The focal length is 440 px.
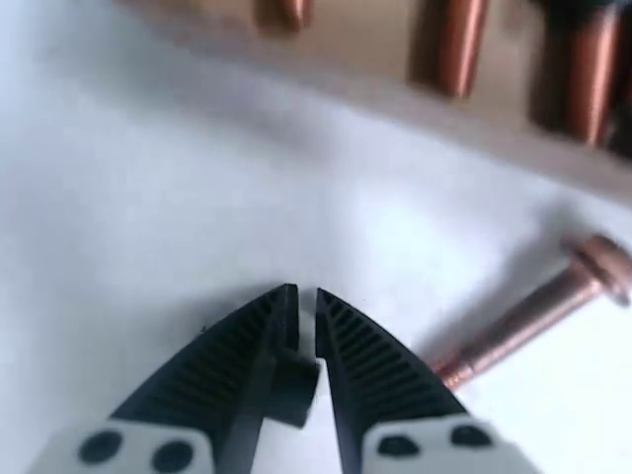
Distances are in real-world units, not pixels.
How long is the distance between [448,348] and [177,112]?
93mm

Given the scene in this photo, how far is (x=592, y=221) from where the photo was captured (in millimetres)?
110

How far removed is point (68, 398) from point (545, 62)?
15.4 cm

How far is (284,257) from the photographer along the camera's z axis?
11.7cm

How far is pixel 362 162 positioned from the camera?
0.112 meters

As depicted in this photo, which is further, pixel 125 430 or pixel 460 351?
pixel 460 351

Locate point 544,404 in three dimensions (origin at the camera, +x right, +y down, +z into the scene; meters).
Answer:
(0.058, 0.044, 0.118)

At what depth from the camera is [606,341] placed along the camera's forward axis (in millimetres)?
114

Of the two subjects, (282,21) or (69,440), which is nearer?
(69,440)

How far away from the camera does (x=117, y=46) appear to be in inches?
4.40

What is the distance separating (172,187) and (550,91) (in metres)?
0.096

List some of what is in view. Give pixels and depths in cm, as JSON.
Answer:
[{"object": "cardboard box", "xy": [375, 43], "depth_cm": 10.7}, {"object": "bolt", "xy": [533, 316], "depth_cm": 11.4}]

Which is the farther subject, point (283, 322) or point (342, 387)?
point (283, 322)

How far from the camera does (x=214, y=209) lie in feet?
0.381

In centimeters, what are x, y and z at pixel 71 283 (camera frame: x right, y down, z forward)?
(-6.9, 1.3, 12.2)

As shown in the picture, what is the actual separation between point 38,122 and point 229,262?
61 millimetres

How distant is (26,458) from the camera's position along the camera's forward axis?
0.133m

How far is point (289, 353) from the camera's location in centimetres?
12.4
